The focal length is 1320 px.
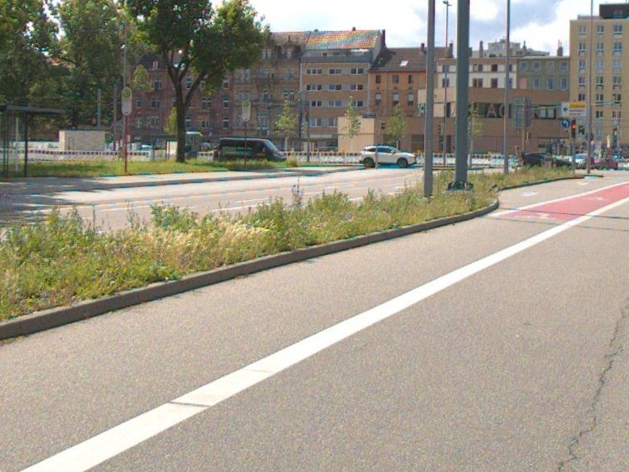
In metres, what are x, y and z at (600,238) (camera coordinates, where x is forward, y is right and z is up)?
(21.84, 4.77, -0.04)

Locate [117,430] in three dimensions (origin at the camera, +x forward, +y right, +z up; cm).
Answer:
(681, -100, -93)

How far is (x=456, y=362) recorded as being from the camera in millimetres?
9019

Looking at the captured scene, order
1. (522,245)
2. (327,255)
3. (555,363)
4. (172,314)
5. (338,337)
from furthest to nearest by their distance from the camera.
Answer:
(522,245) > (327,255) > (172,314) > (338,337) > (555,363)

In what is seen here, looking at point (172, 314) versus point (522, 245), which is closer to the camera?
point (172, 314)

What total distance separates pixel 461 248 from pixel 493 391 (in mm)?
10608

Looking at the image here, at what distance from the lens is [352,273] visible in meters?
14.4

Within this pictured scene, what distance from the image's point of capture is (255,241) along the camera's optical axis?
1533 cm

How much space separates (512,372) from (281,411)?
203 cm

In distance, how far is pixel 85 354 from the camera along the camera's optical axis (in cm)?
876

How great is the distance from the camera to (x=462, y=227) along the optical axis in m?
22.9

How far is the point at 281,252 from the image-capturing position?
595 inches

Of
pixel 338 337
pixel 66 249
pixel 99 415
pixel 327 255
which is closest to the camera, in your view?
pixel 99 415

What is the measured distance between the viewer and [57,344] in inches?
363

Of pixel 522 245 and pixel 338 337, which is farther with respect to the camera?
pixel 522 245

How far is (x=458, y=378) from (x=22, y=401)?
109 inches

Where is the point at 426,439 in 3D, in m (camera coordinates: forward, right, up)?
(6.70, 0.57, -0.97)

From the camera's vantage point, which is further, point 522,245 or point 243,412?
point 522,245

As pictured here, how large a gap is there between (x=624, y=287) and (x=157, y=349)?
6761 millimetres

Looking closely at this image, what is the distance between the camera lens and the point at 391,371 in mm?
8532

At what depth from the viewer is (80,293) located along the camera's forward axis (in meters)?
10.9

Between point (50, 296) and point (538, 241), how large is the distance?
36.0 feet

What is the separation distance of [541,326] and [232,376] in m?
3.70
